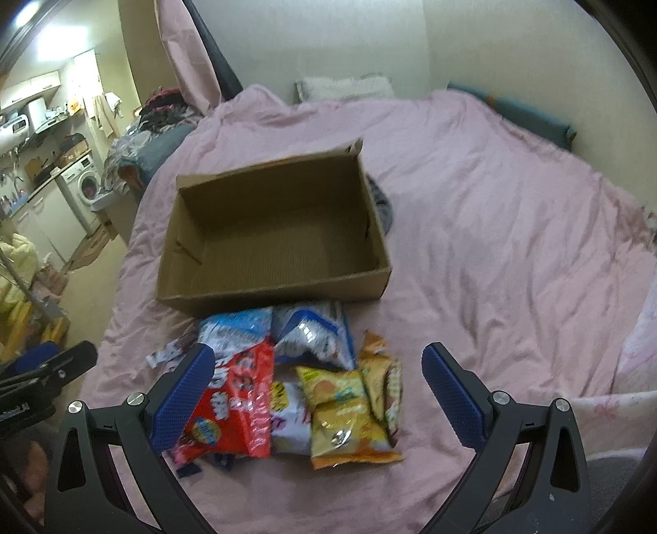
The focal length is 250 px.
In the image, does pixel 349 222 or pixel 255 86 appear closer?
pixel 349 222

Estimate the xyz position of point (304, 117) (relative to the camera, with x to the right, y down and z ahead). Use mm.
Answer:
(-62, -683, 958)

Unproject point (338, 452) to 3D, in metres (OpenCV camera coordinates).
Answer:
(0.015, 0.131, 0.151)

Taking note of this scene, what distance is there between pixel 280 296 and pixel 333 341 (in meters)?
0.074

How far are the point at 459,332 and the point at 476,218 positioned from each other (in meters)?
0.241

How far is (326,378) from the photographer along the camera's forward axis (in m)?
0.200

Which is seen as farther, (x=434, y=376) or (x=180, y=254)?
(x=180, y=254)

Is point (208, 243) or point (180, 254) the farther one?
point (208, 243)

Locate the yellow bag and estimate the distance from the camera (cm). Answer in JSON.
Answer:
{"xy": [345, 411], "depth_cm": 17.7}

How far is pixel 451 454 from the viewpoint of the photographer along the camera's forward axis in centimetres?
16.9

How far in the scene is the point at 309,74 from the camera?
1.282 meters

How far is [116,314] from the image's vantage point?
1.204ft

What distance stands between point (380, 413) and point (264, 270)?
10.22 inches

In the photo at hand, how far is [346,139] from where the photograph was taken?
0.726m

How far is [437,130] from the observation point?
2.378 feet

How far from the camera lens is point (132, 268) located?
0.423 metres

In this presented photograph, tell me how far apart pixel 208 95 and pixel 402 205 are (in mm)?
1070

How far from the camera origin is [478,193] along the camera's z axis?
1.458 feet
